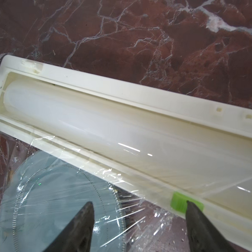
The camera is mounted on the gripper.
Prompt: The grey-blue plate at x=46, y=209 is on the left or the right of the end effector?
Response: Left, that's it.

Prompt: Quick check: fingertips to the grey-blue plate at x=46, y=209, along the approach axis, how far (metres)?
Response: It's 0.078m.

